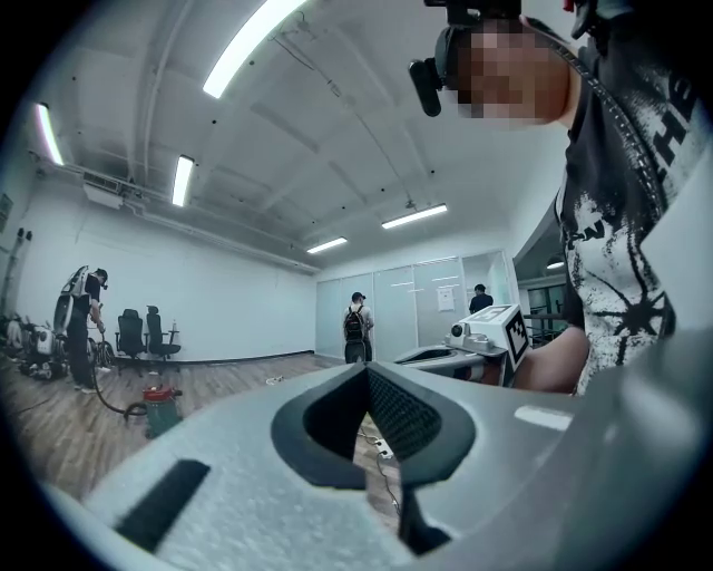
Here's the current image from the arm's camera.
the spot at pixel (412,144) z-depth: 2.18 m
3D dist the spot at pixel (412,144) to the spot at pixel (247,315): 5.16 m
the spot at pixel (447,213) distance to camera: 3.67 m
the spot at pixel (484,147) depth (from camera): 2.07 m
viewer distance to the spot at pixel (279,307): 4.63 m
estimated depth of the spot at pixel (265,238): 4.35 m
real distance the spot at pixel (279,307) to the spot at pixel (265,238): 2.06 m
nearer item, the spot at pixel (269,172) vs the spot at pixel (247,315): the spot at pixel (269,172)
